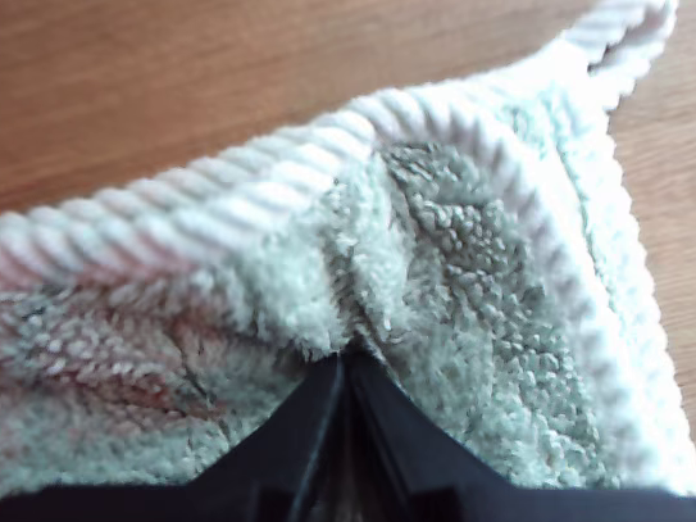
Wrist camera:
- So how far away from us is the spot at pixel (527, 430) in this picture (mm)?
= 120
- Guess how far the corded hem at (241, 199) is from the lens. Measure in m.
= 0.118
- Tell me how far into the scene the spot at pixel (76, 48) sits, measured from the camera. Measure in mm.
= 144
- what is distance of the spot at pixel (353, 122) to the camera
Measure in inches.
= 4.9
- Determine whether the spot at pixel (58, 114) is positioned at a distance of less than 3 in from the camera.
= no
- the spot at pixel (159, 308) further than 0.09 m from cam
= yes
